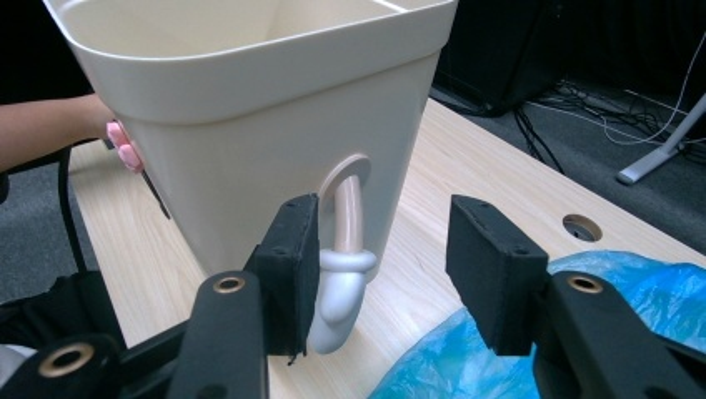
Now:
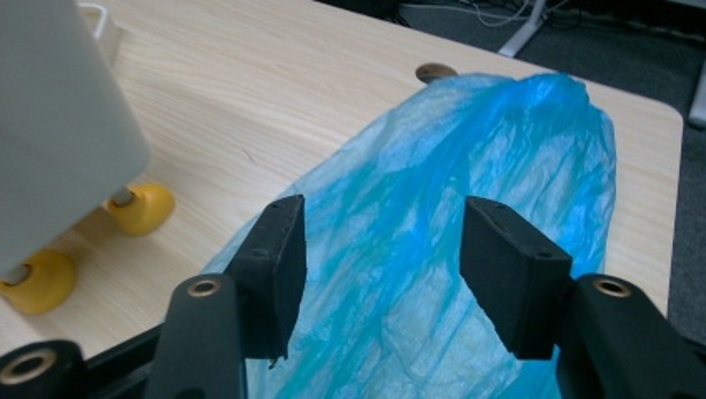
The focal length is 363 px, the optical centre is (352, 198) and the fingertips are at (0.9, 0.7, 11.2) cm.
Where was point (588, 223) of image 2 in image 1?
out of view
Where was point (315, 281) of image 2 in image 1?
[470, 395]
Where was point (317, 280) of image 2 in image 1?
[472, 394]
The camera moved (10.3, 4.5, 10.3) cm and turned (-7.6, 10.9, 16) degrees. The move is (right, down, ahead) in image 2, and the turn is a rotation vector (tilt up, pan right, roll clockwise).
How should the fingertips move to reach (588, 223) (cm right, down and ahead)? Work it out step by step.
Same point in image 1: out of view, so can't triangulate
Estimated depth ≈ 27.2 cm
Right of the camera ≈ 17.9 cm
Down from the camera ≈ 1.9 cm
Offset = (right, down, depth) - fingertips = (17.9, 1.9, 27.2) - (0.9, 0.7, 11.2) = (17.0, 1.2, 16.0) cm
Would the fingertips close on that exact spot? no
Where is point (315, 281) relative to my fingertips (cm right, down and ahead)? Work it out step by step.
Same point in image 1: (470, 395)
Lens distortion: small
Without the rotation = (470, 395) rotated by (7.6, -10.9, -16) degrees = (432, 303)
Shift in x = 432 - 315 = 117 px
Pixels from centre = 432 - 352 = 80 px
Depth = (focal length * move right - pixels from centre * move ahead) / shift = (363 * 10.3 - 80 * 10.3) / 117 = (3738.9 - 824) / 117 = 2914.9 / 117 = 24.9 cm
Right of the camera = (x - centre x) * depth / focal length = (315 - 352) * 24.9 / 363 = -2.5 cm
Down from the camera = (y - centre y) * depth / focal length = (281 - 198) * 24.9 / 363 = 5.7 cm
Offset = (right, down, depth) - fingertips = (-2.5, 5.7, 24.9) - (0.9, 0.7, 11.2) = (-3.4, 5.0, 13.7) cm
Would the fingertips close on that exact spot? no
